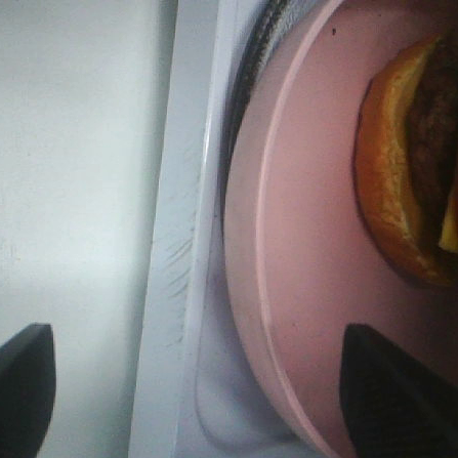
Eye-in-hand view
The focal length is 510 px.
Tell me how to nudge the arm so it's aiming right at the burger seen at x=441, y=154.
right: 3.6 in and up: 1.1 in
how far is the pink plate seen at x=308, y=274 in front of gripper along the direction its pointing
~3.5 in
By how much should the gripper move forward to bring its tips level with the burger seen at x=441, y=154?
~3.3 in
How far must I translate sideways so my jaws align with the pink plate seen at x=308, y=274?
right: 1.8 in
